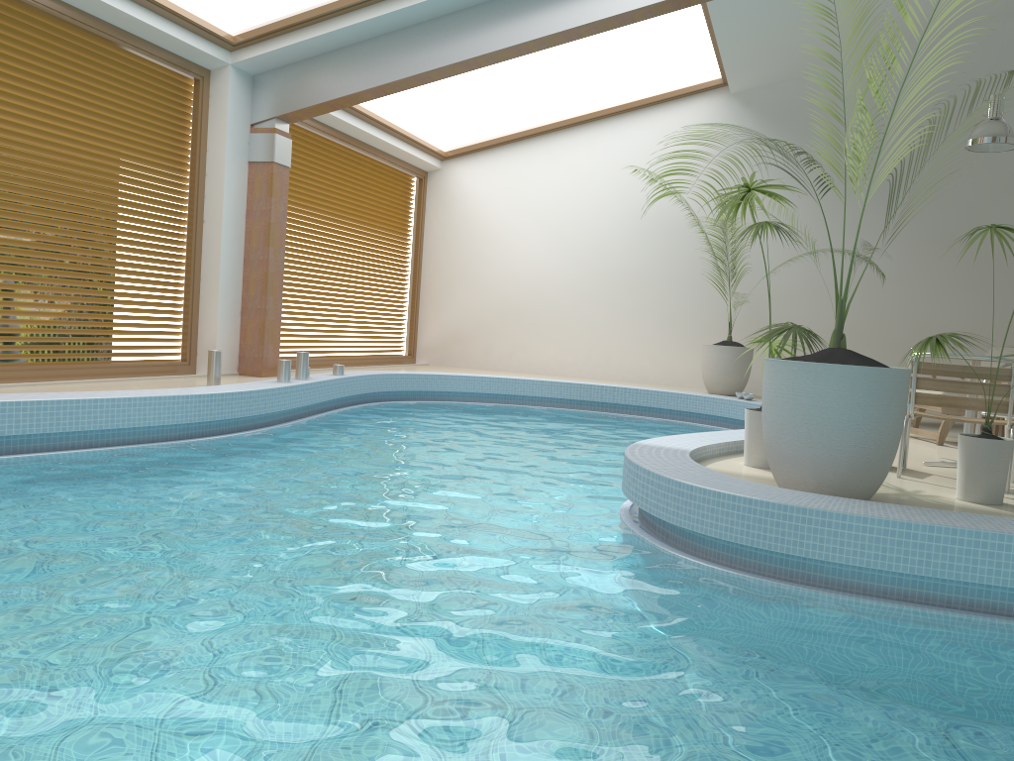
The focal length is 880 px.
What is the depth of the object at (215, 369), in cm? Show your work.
Endpoints: (214, 349), (213, 385)
True span: about 30.8 cm
Span in pixels = sqrt((214 - 213)^2 + (385 - 349)^2) = 36 px
Depth = focal length * true span / span in pixels = 880 * 30.8 / 36 = 752.9 cm
